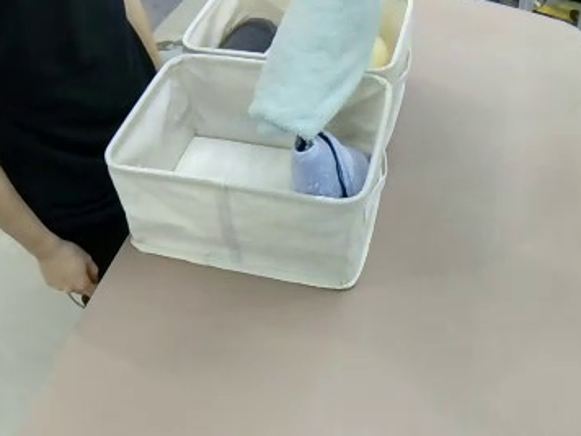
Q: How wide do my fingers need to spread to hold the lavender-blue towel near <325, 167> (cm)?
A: 5.9cm.
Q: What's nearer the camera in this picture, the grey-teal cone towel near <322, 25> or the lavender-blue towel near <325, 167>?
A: The grey-teal cone towel.
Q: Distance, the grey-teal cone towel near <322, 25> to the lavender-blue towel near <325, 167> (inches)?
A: 5.3in.
